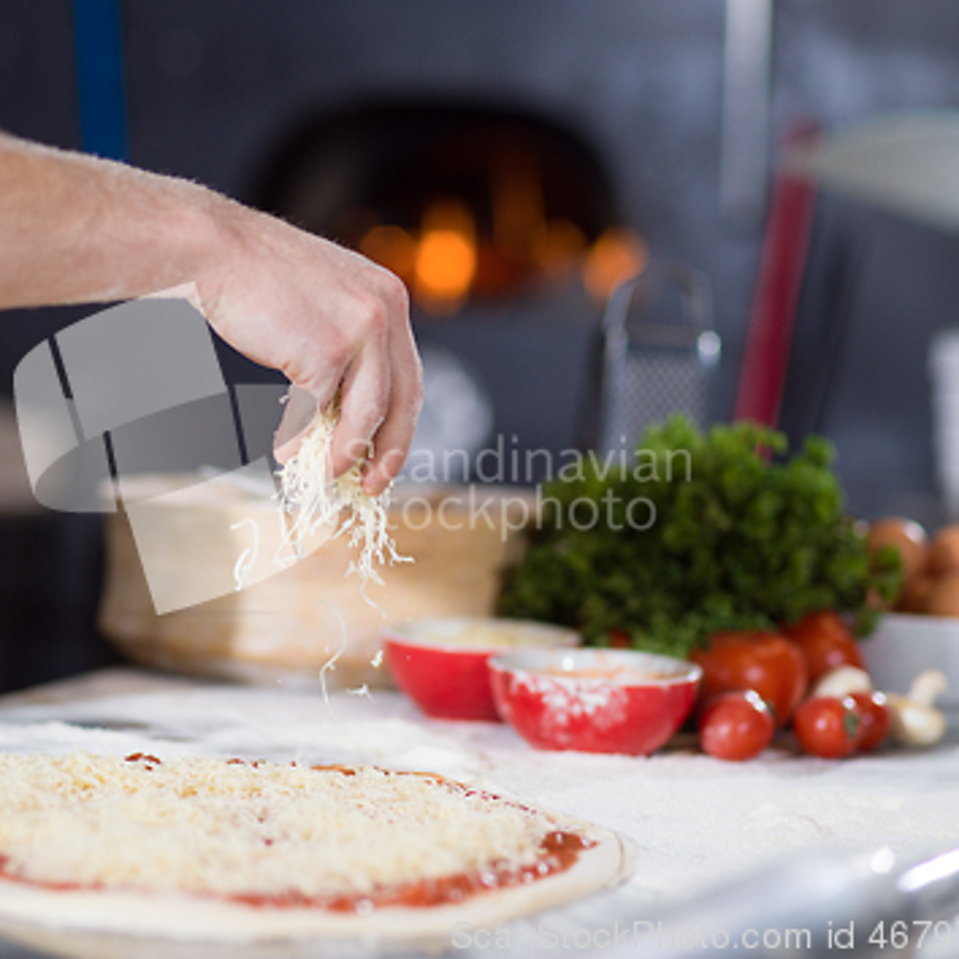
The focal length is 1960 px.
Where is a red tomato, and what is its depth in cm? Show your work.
Pixel: (754, 670)
Edge pixels: (694, 651), (805, 684)
Apparent span = √((805 − 694)² + (684 − 651)²) = 116 px
Actual span ≈ 6.6 cm
Depth = focal length × actual span ÷ apparent span = 1960 × 6.6 ÷ 116 = 111.5 cm
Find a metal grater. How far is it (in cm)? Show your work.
Pixel: (656, 356)
Edge pixels: (632, 448), (681, 266)
Apparent span = √((681 − 632)² + (448 − 266)²) = 188 px
Actual span ≈ 14.8 cm
Depth = focal length × actual span ÷ apparent span = 1960 × 14.8 ÷ 188 = 154.3 cm
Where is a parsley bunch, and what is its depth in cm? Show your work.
Pixel: (697, 543)
Edge pixels: (507, 572), (892, 553)
Apparent span = √((892 − 507)² + (572 − 553)²) = 385 px
Actual span ≈ 22.8 cm
Depth = focal length × actual span ÷ apparent span = 1960 × 22.8 ÷ 385 = 116.1 cm
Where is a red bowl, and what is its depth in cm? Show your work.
Pixel: (594, 697)
Edge pixels: (494, 694), (694, 700)
Apparent span = √((694 − 494)² + (700 − 694)²) = 200 px
Actual span ≈ 10.9 cm
Depth = focal length × actual span ÷ apparent span = 1960 × 10.9 ÷ 200 = 106.8 cm
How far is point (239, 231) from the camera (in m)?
0.932
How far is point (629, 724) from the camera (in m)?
1.060
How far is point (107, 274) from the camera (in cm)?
90.2
